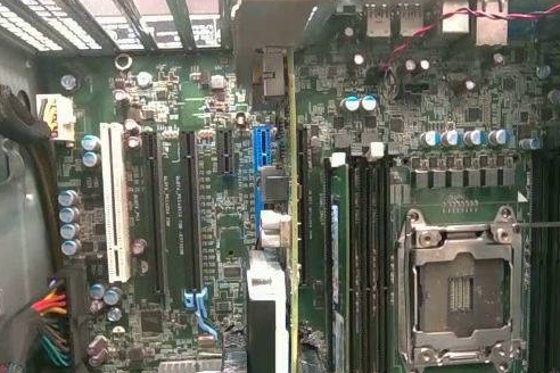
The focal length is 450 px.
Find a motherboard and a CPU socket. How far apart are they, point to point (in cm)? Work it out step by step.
Motherboard: pixel (434, 157), depth ≈ 25.9 cm
CPU socket: pixel (459, 271), depth ≈ 26.3 cm
Gap across the image ≈ 6.9 cm
Depth gap = 26.3 − 25.9 = 0.4 cm
Total distance = √(gap across the image² + depth gap²) = √(6.9² + 0.4²) = 6.9 cm
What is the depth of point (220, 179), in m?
0.255
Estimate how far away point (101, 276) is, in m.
0.253
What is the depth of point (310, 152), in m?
0.255
